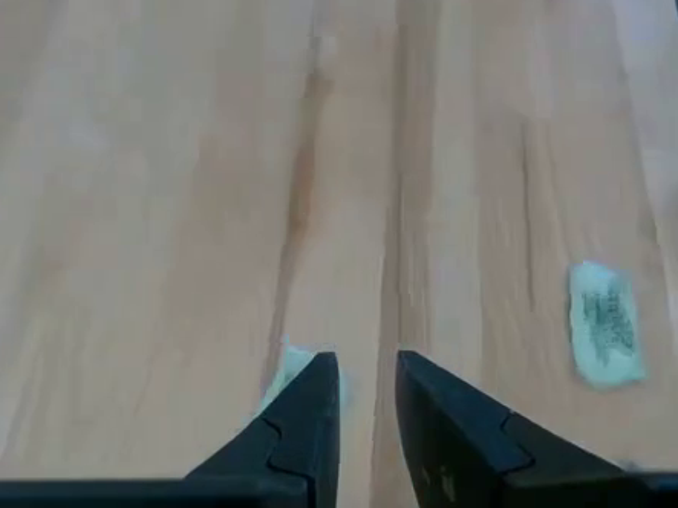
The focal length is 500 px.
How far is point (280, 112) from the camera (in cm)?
25.8
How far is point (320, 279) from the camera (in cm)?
22.2
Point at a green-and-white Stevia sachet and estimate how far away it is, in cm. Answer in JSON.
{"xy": [608, 357], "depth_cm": 21.5}
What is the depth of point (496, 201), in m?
0.248
